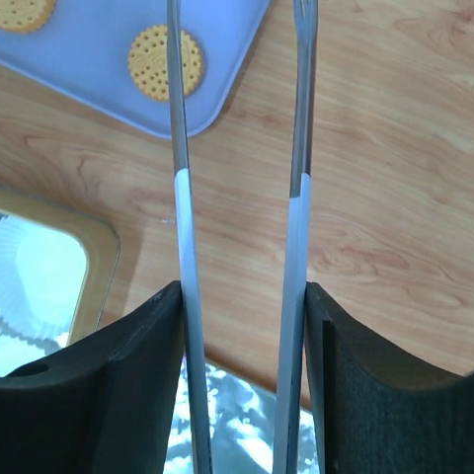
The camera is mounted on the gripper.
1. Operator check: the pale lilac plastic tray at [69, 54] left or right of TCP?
Going by the photo, left.
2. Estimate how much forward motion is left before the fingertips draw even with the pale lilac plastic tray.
0.190 meters forward.
